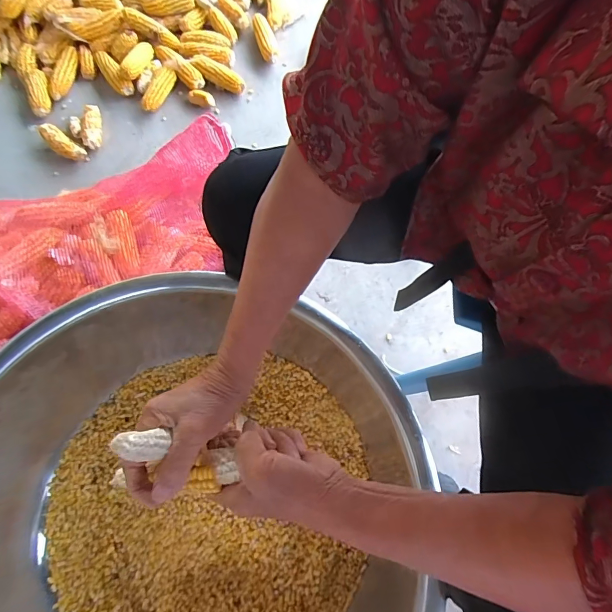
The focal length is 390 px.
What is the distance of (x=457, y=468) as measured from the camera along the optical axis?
74.3 centimetres

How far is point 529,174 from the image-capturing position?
8.39 inches

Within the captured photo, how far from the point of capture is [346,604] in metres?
0.626

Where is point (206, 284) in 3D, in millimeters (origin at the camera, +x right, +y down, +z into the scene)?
(-165, -35, 651)

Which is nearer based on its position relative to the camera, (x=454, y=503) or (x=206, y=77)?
(x=454, y=503)

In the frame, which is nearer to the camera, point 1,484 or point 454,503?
point 454,503

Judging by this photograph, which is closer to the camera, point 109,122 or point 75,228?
point 75,228

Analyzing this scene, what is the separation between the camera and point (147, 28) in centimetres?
103.9

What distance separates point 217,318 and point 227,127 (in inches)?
14.96

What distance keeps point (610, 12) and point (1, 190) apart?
3.730ft

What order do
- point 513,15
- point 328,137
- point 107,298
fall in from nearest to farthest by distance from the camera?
1. point 513,15
2. point 328,137
3. point 107,298

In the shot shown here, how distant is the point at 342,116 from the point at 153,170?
2.200 feet

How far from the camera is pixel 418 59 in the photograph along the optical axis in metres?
0.218

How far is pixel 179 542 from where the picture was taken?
2.154ft

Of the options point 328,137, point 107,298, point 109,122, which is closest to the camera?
point 328,137

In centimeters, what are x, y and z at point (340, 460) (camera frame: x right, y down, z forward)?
(6.1, 27.1, 69.1)

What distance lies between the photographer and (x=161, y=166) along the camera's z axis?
0.816 metres

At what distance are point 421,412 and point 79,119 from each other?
3.402 ft

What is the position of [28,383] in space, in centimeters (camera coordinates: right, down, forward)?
(-44.6, 12.5, 63.3)

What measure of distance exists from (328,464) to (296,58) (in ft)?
3.685

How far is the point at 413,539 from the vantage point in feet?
0.926

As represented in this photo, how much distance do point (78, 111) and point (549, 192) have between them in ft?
3.726

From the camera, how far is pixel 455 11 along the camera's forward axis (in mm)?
189
